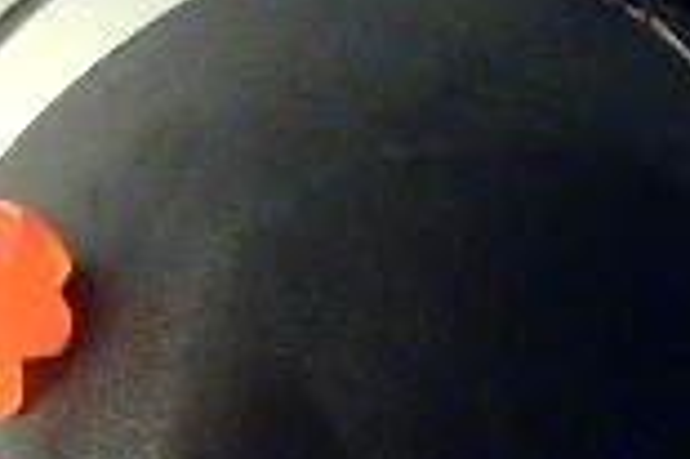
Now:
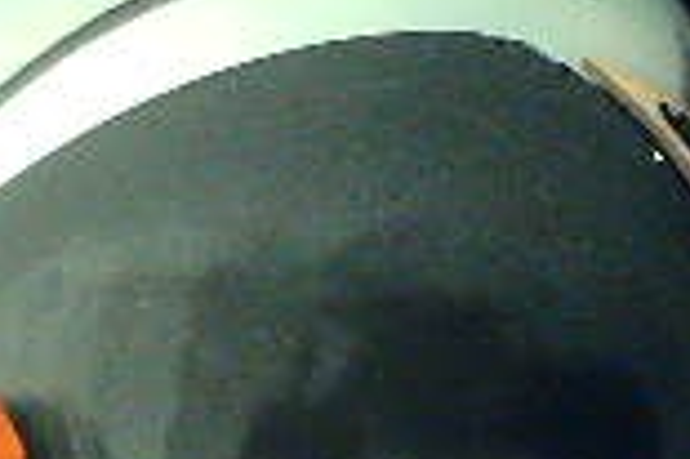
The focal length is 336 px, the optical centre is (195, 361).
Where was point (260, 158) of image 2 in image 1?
[42, 163]
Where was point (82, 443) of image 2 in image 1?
out of view
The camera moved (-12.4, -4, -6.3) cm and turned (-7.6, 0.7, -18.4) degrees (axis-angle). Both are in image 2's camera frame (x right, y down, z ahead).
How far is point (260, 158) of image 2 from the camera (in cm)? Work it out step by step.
Match in image 1: (42, 163)
Lens distortion: too large to triangulate
Depth by eye ≈ 27.1 cm
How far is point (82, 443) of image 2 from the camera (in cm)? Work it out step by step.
Match in image 1: out of view, so can't triangulate
Depth by eye ≈ 22.4 cm
